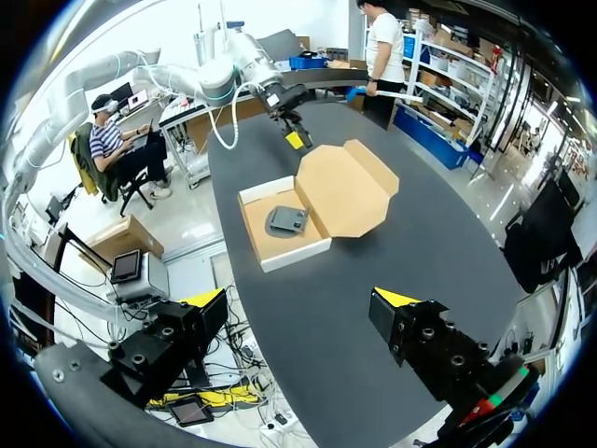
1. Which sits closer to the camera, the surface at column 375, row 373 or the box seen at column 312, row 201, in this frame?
the surface at column 375, row 373
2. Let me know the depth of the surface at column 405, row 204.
470 millimeters
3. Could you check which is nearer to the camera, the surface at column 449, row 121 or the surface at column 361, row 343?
the surface at column 361, row 343
